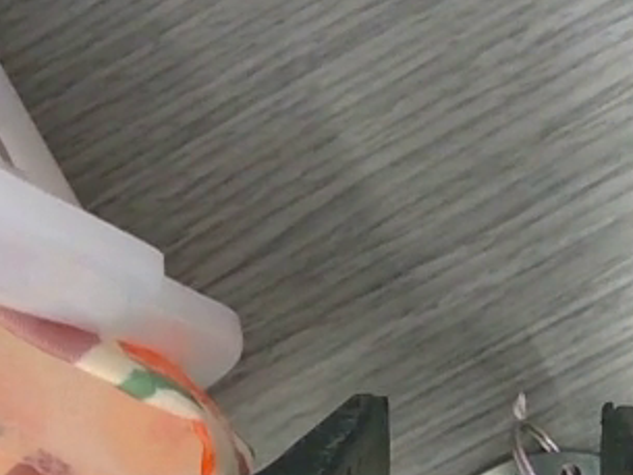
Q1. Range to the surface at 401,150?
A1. In this image, the depth of the surface at 401,150 is roughly 16.6 centimetres.

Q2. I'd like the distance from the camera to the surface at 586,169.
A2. Seen from the camera, the surface at 586,169 lies at a depth of 16.0 centimetres.

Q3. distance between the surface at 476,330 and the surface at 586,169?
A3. Between the surface at 476,330 and the surface at 586,169, the distance is 3.7 centimetres.

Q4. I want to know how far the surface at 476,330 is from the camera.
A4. In camera coordinates, the surface at 476,330 has a depth of 16.7 centimetres.

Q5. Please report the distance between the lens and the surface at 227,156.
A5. The distance from the camera to the surface at 227,156 comes out to 17.2 centimetres.

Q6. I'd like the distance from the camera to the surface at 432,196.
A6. The distance between the lens and the surface at 432,196 is 16.6 centimetres.

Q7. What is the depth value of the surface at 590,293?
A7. The image puts the surface at 590,293 at a depth of 16.2 centimetres.

